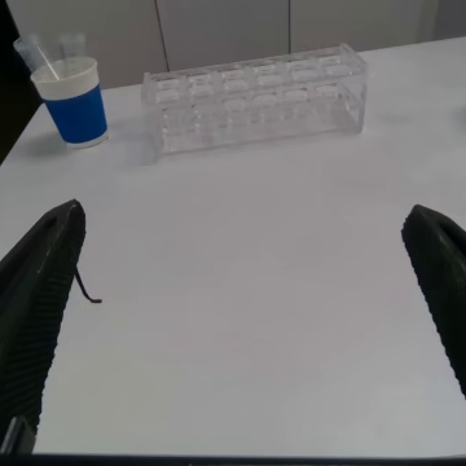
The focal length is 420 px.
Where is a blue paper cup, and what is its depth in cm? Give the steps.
Position in the image: (70, 92)
Opposite edges: (62, 61), (76, 147)
Size in the image = sqrt((76 - 62)**2 + (147 - 61)**2) = 87 px
Real size ~ 10.1 cm
Distance from the camera = focal length * real size / size in the image = 420 * 10.1 / 87 = 48.8 cm
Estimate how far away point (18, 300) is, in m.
0.08
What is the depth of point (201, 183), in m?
0.43
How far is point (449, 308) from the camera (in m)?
0.09
